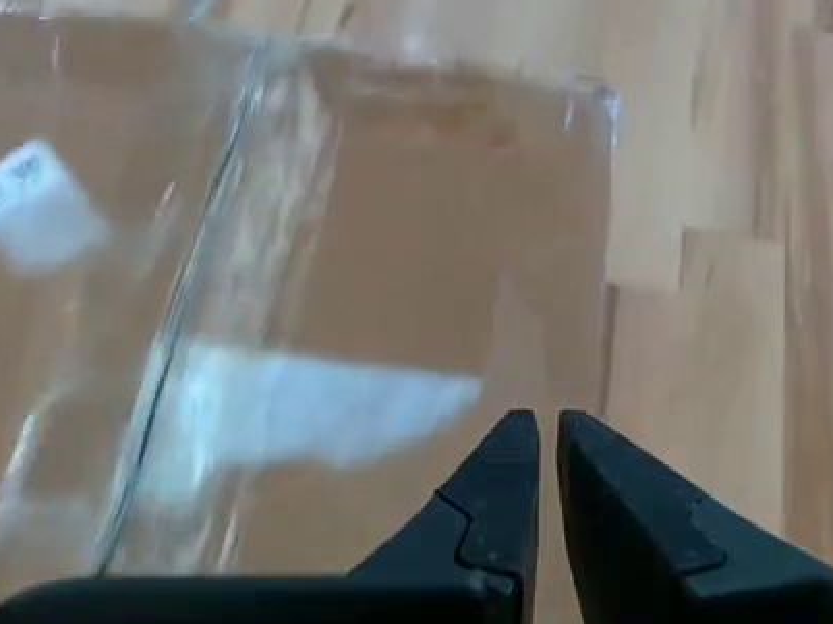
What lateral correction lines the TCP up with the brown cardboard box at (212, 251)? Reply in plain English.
To be in line with the brown cardboard box at (212, 251), the fingertips should slide 12.8 cm left.

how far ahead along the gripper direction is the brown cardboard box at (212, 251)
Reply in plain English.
In the pointing direction, the distance still to close between the jaws and the brown cardboard box at (212, 251) is 17.8 cm.

